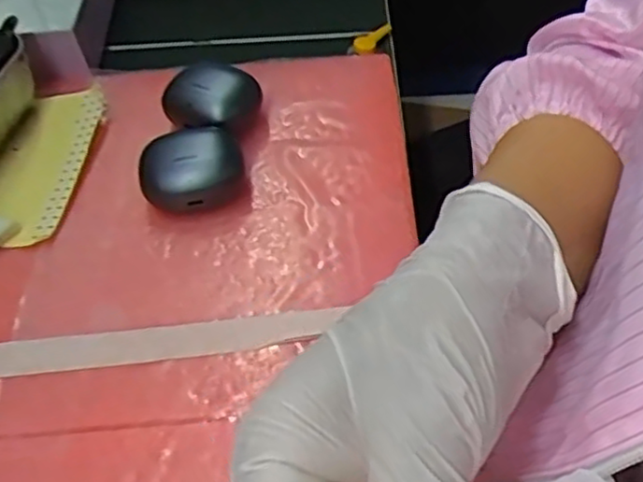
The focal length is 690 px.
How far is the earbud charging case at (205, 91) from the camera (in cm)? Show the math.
Endpoints: (161, 96), (262, 98)
Actual size ≈ 6.2 cm
Apparent size = √((262 - 161)² + (98 - 96)²) = 101 px
Distance = focal length · actual size / apparent size = 690 · 6.2 / 101 = 42.4 cm
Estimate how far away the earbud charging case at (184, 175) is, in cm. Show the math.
Endpoints: (138, 169), (244, 169)
Actual size ≈ 5.9 cm
Apparent size = 244 - 138 = 106 px
Distance = focal length · actual size / apparent size = 690 · 5.9 / 106 = 38.4 cm
